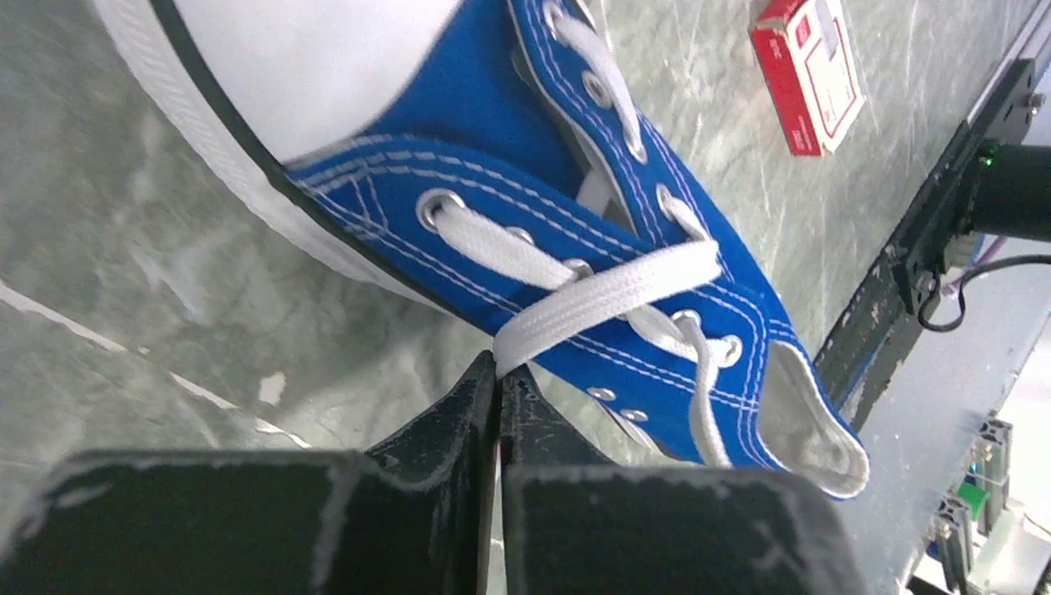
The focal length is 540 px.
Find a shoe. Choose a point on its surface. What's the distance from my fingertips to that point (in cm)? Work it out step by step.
Where the fingertips would meet: pixel (502, 363), depth: about 14.9 cm
Shoe: pixel (425, 133), depth: about 10.0 cm
Forward = object depth - fingertip depth = 10.0 - 14.9 = -4.9 cm
Right of the fingertips: about -1.2 cm
Down from the fingertips: about -4.9 cm
Distance = sqrt(forward^2 + right^2 + down^2) = sqrt((-4.9)^2 + (-1.2)^2 + (-4.9)^2) = 7.0 cm
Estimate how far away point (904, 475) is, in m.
0.515
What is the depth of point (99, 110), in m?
0.105
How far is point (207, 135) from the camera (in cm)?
9.5
